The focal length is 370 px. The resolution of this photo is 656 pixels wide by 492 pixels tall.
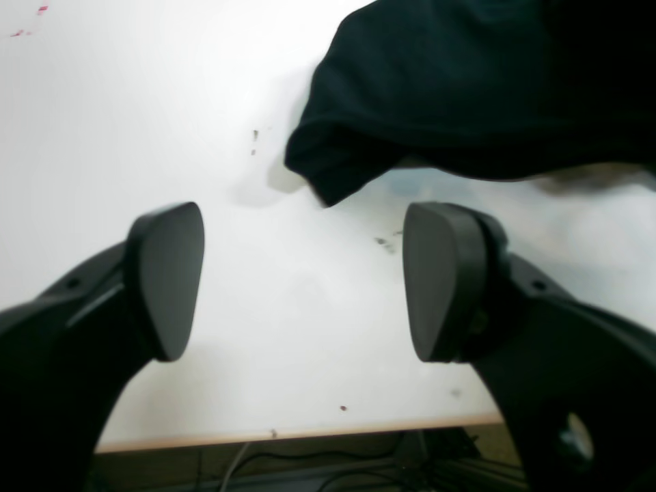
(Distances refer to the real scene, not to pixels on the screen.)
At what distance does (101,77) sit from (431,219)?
33.1cm

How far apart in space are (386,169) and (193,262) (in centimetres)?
16.1

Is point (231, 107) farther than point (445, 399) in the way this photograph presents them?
Yes

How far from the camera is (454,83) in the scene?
227mm

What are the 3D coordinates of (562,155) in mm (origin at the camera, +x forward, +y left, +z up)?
(220, -135, 52)

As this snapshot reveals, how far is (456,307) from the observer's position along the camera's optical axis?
0.265 ft

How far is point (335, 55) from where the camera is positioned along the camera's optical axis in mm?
225

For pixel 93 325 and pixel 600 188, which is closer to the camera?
pixel 93 325

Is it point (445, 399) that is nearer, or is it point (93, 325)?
point (93, 325)

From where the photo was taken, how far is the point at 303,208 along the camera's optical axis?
234mm

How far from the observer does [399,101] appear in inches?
8.53

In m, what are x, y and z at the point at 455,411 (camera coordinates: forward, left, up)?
(0.177, -0.060, -0.079)

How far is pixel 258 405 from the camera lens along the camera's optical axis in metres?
0.185

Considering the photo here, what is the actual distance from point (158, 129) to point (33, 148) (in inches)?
4.01

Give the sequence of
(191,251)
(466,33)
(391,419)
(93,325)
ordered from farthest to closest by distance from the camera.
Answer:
(466,33)
(391,419)
(191,251)
(93,325)

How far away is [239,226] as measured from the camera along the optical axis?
0.232m

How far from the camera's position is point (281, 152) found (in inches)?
10.02

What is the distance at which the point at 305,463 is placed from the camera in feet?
2.643

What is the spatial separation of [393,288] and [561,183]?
0.122 metres

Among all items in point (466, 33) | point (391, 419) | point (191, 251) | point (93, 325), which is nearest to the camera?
point (93, 325)

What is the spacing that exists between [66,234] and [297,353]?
0.578 ft

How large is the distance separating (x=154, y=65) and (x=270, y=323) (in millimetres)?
245

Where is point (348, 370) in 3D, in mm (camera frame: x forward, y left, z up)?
(190, -10, -64)
